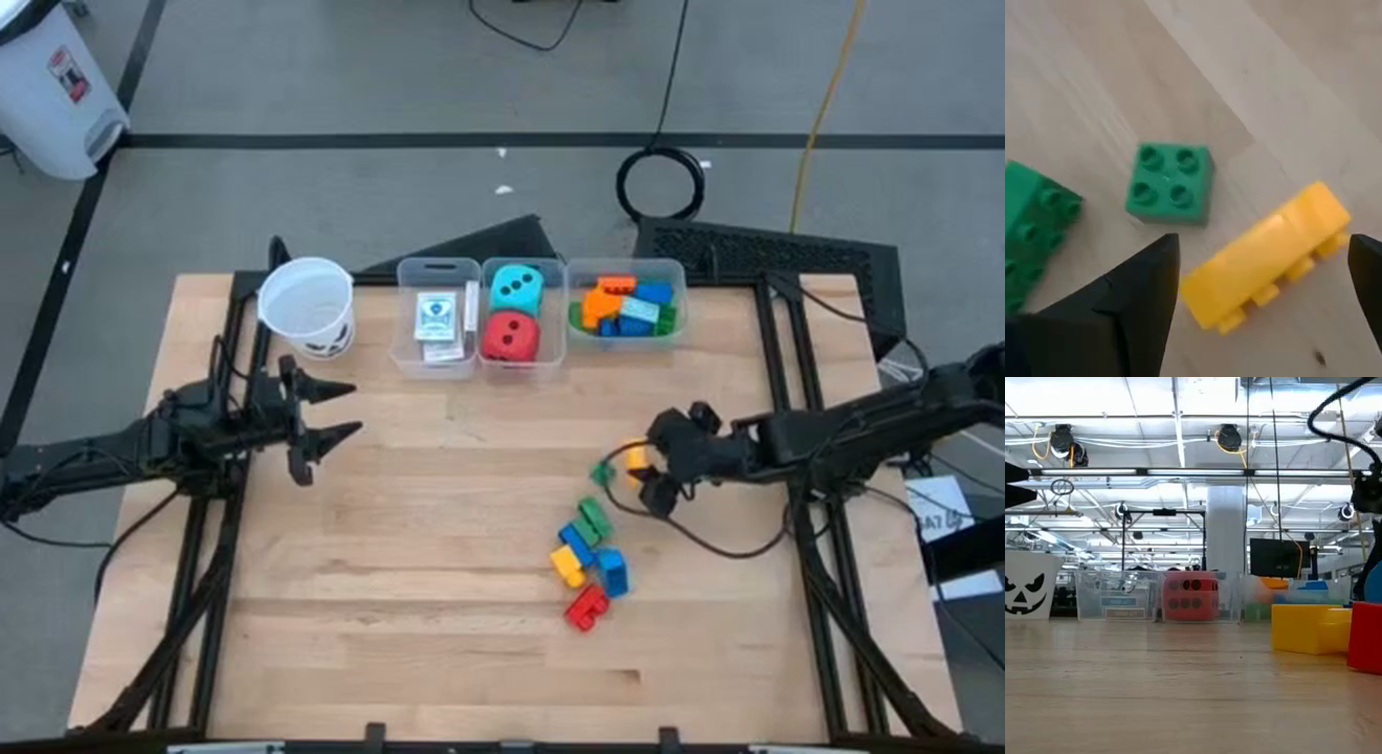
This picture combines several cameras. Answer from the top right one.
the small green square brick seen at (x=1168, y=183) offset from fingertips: 3.7 cm left / 0.8 cm up / 3.8 cm forward
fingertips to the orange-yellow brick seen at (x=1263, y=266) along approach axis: 1.0 cm
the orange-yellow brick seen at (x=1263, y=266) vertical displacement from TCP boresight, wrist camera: 1.3 cm down
